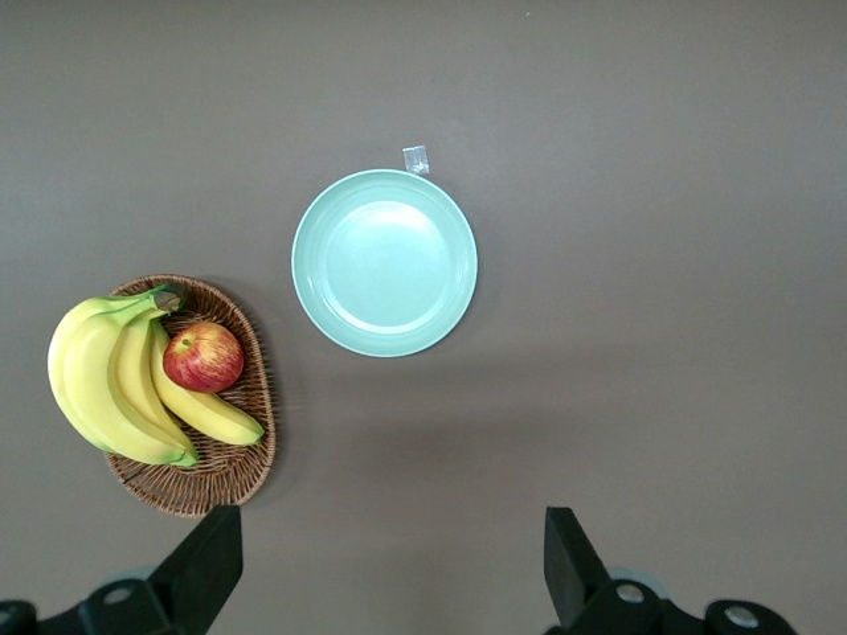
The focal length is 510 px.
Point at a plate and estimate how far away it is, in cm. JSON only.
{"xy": [384, 254], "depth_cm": 55.6}
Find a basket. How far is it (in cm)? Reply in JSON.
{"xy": [230, 472], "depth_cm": 58.5}
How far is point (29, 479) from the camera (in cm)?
62.7
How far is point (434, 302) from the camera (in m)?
0.560
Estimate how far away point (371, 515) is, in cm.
61.0
